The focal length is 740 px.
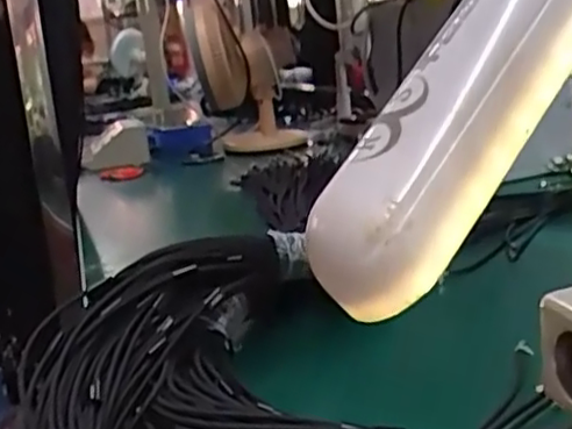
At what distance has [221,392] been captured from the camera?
0.474m

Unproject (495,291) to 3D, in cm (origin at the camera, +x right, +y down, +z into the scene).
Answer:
(20.8, 7.6, 72.8)

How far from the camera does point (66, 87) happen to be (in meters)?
1.060

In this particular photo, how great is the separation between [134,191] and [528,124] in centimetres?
143.5

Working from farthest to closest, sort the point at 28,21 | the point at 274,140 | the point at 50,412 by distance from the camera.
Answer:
the point at 274,140 > the point at 28,21 > the point at 50,412

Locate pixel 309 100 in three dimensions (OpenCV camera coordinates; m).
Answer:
(0.068, -0.325, 2.085)

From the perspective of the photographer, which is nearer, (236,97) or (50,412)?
(50,412)

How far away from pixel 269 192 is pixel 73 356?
1.990ft

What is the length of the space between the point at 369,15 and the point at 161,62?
1451 millimetres

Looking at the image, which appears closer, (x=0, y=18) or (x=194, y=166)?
(x=0, y=18)

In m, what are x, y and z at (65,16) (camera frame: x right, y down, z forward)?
(-0.308, -0.277, 1.033)

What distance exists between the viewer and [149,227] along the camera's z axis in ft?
4.875

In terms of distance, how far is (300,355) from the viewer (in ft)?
2.441

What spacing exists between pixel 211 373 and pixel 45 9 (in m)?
0.693

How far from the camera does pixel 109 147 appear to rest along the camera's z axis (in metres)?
1.548

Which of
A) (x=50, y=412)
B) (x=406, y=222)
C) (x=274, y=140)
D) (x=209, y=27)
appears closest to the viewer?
(x=406, y=222)

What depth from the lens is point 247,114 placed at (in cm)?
201.5

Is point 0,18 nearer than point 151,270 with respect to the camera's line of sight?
No

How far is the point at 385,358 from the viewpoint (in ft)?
2.419

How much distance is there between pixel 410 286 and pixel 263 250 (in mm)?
495

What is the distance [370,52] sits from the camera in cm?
137.1

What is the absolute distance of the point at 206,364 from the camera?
51.7 centimetres

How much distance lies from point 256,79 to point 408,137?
145.7 centimetres
